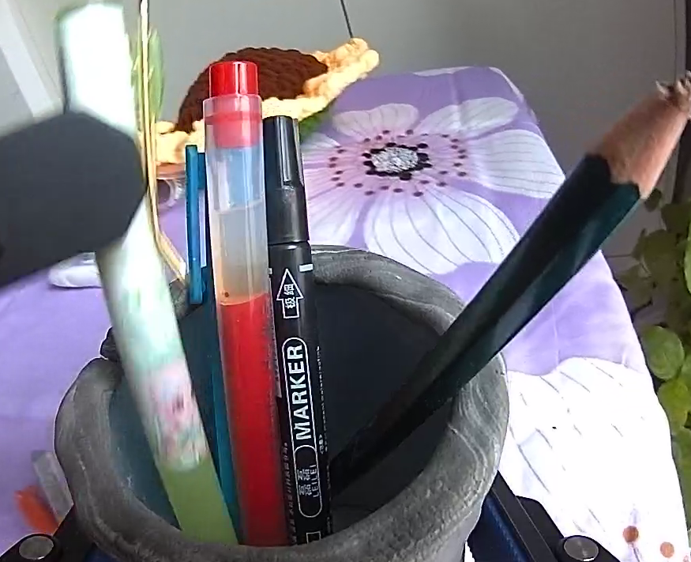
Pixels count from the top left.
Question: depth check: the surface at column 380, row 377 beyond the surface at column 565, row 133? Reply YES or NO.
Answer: NO.

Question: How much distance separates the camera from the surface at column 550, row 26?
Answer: The range from the camera to the surface at column 550, row 26 is 61.2 centimetres.

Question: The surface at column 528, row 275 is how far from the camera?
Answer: The estimated depth of the surface at column 528, row 275 from the camera is 5.0 centimetres.

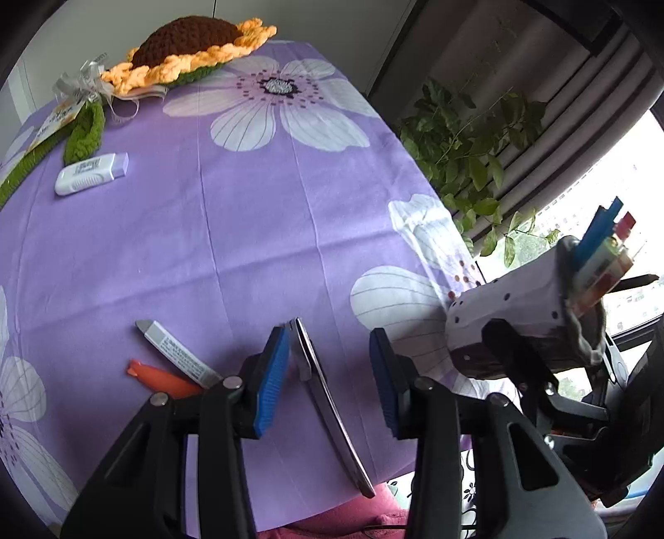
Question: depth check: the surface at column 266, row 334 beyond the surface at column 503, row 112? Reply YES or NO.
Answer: NO.

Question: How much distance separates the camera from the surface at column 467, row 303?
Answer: The range from the camera to the surface at column 467, row 303 is 14.9 centimetres.

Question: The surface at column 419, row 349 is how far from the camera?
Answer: The estimated depth of the surface at column 419, row 349 from the camera is 16.4 centimetres.

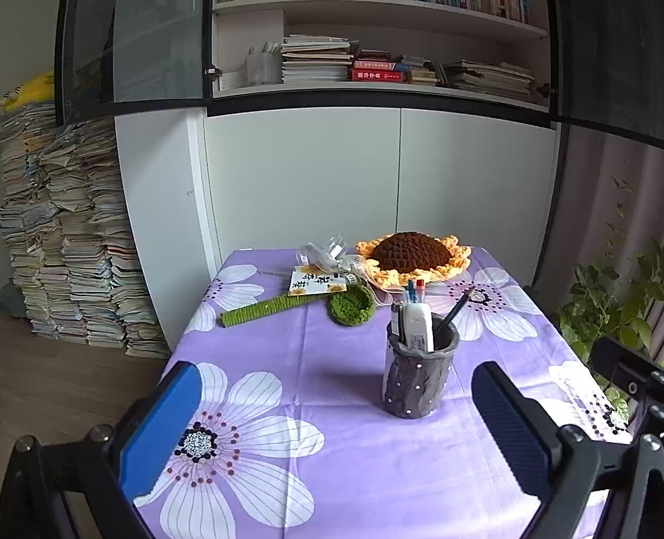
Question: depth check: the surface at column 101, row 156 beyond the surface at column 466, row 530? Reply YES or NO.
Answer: YES.

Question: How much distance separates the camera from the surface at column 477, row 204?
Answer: The range from the camera to the surface at column 477, row 204 is 88.6 centimetres.

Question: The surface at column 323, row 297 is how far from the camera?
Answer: The estimated depth of the surface at column 323, row 297 from the camera is 53.2 centimetres.

